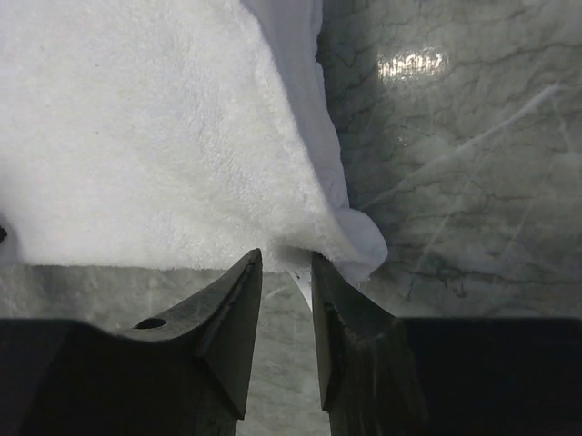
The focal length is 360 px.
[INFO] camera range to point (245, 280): 4.3 inches.
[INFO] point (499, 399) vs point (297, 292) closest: Point (499, 399).
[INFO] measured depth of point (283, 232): 6.1 inches.
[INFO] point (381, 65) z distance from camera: 5.0 inches.
